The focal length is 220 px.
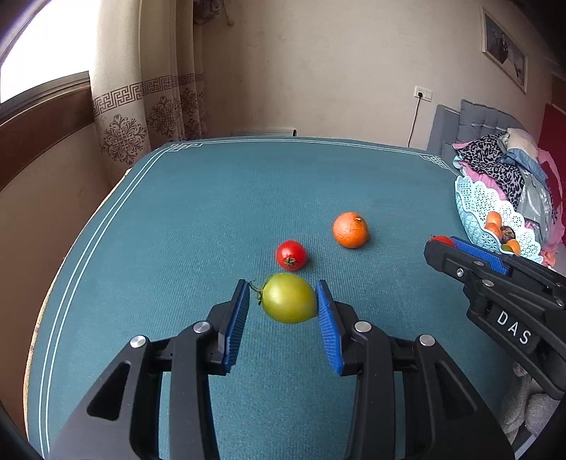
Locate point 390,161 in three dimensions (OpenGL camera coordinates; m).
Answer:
(0.244, 0.159, -0.425)

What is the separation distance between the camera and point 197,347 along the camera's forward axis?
0.217ft

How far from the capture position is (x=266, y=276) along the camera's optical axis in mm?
203

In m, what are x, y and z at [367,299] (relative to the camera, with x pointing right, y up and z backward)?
(0.082, -0.063, -0.188)

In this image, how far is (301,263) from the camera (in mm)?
202

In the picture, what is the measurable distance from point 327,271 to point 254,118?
134.4 centimetres

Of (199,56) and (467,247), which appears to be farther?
(199,56)

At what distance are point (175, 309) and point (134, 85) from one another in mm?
569

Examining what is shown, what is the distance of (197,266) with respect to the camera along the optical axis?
0.204 metres

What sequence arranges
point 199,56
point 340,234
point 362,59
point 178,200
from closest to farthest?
point 340,234, point 178,200, point 199,56, point 362,59

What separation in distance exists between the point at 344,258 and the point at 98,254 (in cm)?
29.4

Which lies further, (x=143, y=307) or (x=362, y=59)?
(x=362, y=59)

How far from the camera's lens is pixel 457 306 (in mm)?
174

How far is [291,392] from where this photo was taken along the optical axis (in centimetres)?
12.9

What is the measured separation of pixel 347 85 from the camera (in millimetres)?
1145

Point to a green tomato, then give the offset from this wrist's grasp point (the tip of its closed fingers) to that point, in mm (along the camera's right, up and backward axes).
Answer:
[289,299], offset (5, 1, 24)

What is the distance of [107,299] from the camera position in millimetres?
162

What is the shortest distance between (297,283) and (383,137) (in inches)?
65.31
